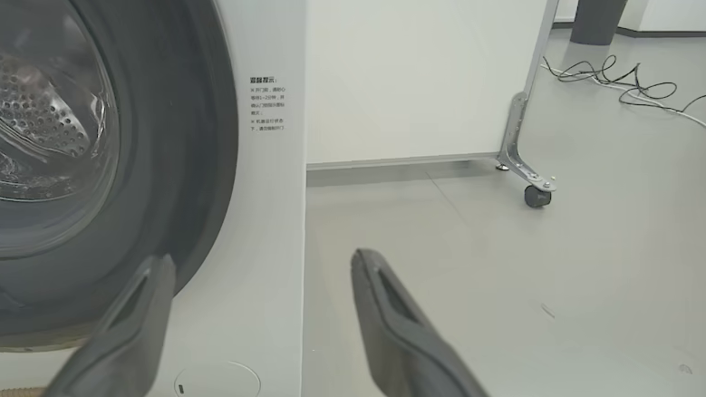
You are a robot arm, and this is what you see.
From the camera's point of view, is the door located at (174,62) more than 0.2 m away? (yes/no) Yes
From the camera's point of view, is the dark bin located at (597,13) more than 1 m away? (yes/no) Yes
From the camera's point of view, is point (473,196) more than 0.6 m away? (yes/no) Yes
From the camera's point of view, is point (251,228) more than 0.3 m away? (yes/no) Yes
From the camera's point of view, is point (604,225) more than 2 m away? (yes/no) No
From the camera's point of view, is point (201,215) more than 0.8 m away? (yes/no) No
